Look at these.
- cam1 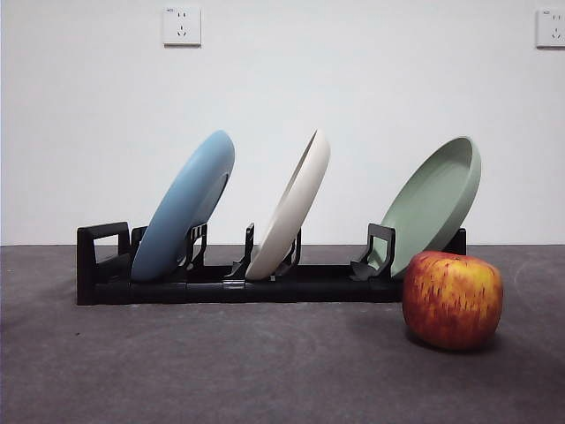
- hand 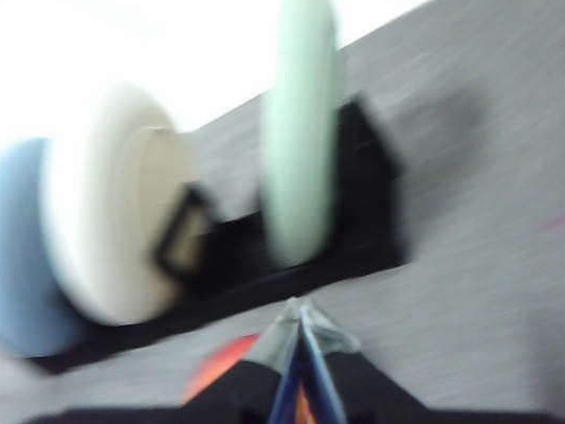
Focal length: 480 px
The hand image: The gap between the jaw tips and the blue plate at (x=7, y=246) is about 0.326 m.
